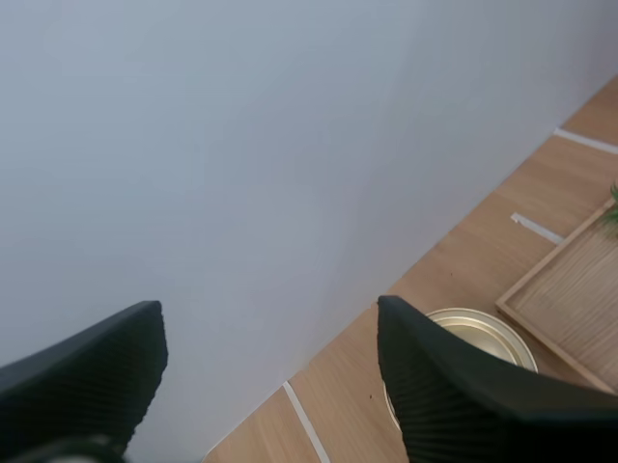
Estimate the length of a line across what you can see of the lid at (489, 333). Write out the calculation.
Physical size: about 11.0 cm
Edge pixels: (441, 309), (532, 355)
Apparent size = sqrt((532 - 441)^2 + (355 - 309)^2) = 102 px
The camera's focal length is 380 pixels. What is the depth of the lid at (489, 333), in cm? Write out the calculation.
Distance = focal length * physical size / apparent size = 380 * 11.0 / 102 = 41.0 cm
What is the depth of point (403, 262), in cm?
60.0
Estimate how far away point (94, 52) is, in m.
0.285
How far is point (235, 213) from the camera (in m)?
0.414
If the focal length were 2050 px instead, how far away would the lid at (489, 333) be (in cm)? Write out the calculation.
Distance = focal length * physical size / apparent size = 2050 * 11.0 / 102 = 221.1 cm
